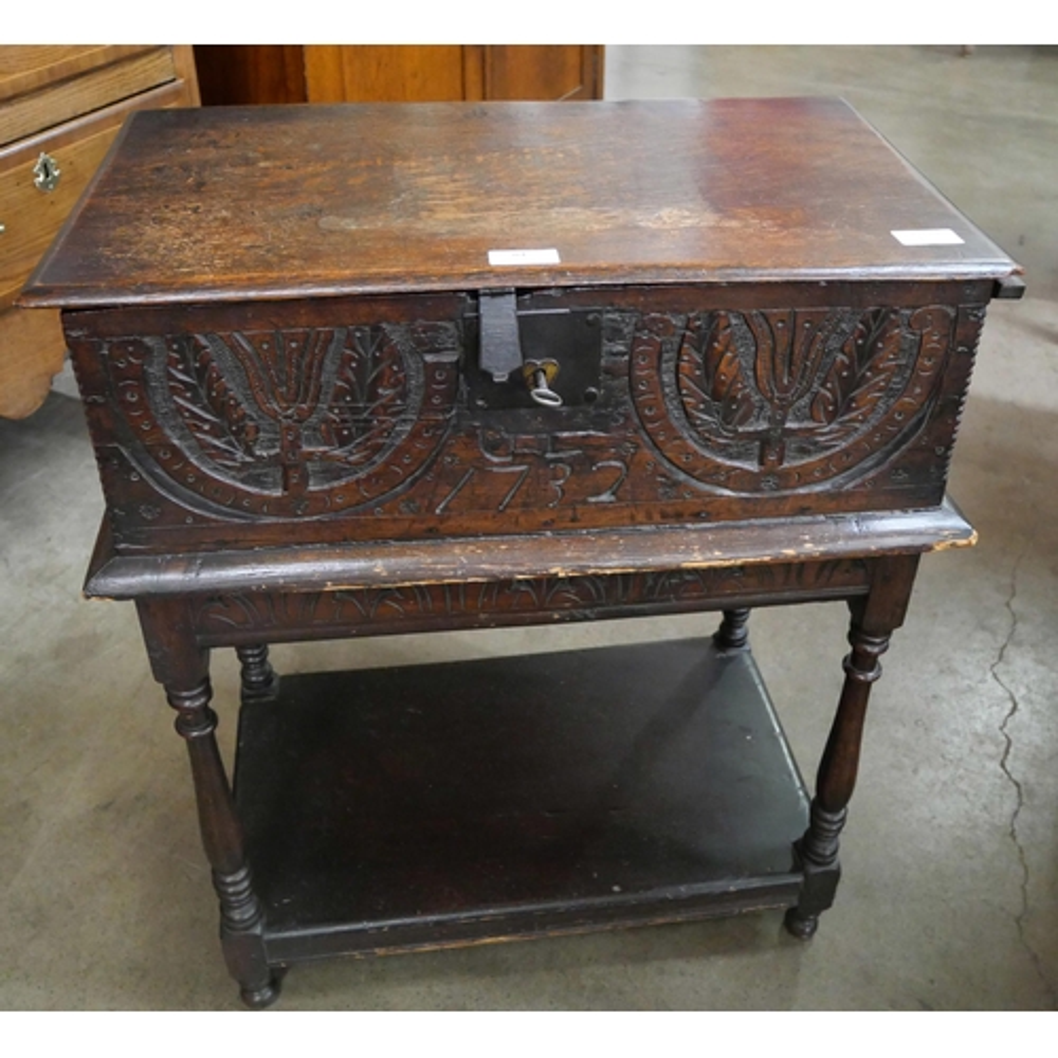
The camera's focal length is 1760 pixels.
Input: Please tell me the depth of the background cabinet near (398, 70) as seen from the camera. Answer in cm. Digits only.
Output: 253.0
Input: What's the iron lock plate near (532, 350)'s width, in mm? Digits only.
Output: 99
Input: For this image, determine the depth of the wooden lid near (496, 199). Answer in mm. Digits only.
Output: 1378
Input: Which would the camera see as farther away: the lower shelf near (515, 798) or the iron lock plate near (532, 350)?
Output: lower shelf
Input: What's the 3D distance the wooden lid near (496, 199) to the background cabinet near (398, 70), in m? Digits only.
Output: 1.230
